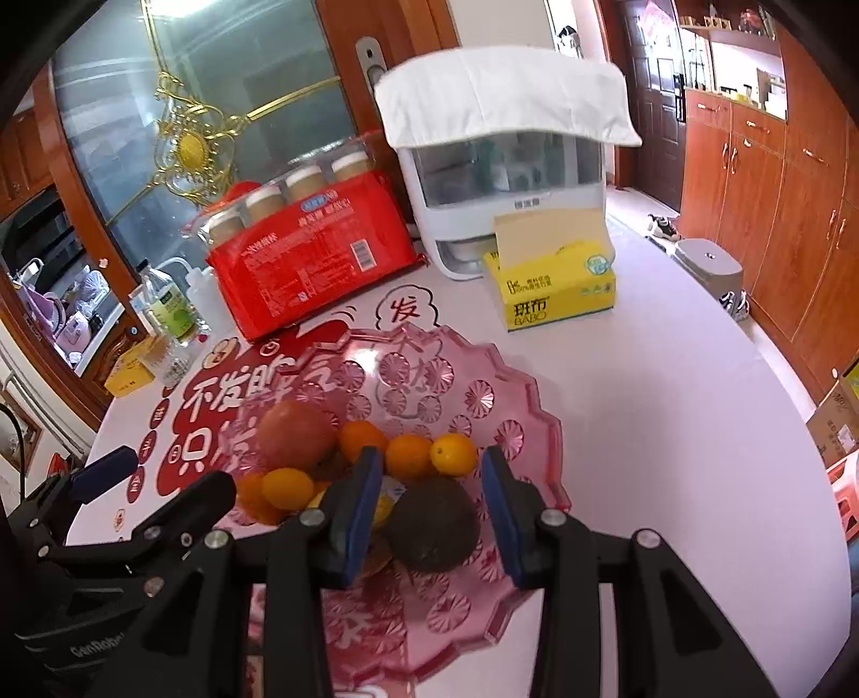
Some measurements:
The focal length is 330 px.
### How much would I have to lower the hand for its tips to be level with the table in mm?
129

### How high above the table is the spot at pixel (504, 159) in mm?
156

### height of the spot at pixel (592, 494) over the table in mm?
0

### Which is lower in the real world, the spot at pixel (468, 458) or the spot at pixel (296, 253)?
spot at pixel (468, 458)

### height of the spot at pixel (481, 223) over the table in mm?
90

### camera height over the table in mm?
247

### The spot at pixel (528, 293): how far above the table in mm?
47

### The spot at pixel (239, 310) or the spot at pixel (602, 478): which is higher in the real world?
spot at pixel (239, 310)

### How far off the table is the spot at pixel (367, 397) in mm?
27

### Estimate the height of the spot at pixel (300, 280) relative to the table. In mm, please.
65

